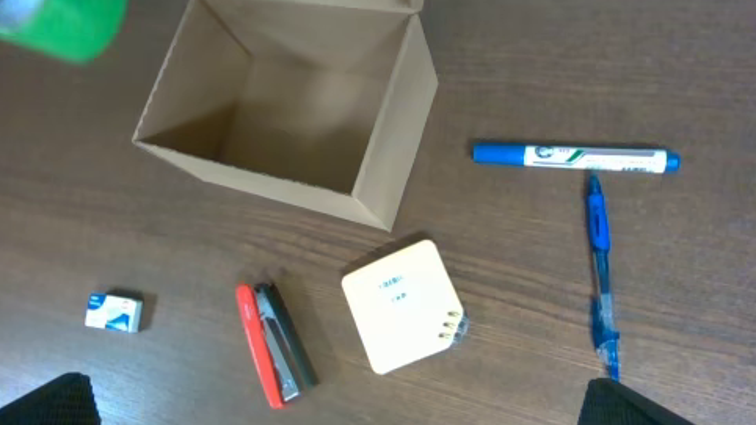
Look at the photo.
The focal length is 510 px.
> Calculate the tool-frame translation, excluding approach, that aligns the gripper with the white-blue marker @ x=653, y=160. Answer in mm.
Move 215 mm to the right and 41 mm down.
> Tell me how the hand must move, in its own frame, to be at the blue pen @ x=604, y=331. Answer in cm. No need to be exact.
Measured from the fingertips in the tool frame, the blue pen @ x=604, y=331 lies 18 cm to the right, 14 cm down and 21 cm forward.
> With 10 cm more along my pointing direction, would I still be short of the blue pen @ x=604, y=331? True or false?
True.
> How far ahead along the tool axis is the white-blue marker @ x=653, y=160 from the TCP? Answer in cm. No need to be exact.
The white-blue marker @ x=653, y=160 is 26 cm ahead.
